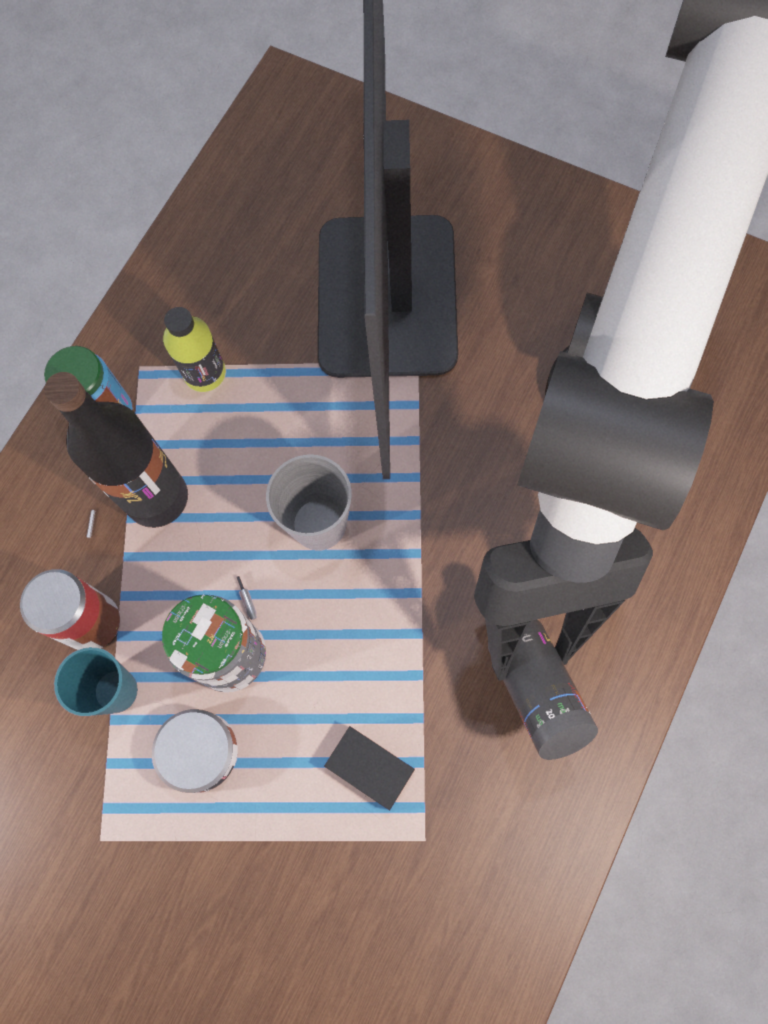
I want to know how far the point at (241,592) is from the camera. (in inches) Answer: 40.9
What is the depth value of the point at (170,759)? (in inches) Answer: 37.9
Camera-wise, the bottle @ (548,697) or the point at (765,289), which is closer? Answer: bottle @ (548,697)
